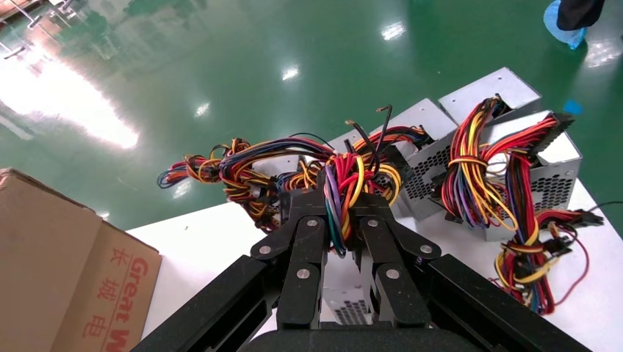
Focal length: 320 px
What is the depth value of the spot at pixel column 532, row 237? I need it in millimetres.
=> Looks like 297 millimetres.
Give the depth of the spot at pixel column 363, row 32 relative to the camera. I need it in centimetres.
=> 185.0 centimetres from the camera.
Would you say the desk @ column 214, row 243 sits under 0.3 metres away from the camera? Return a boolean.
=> False
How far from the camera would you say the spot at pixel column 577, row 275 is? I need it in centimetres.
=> It's about 36.2 centimetres away.
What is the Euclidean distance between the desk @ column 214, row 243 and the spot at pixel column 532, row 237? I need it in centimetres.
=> Roughly 51.8 centimetres in a straight line.
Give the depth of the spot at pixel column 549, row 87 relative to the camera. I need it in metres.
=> About 1.220 metres.
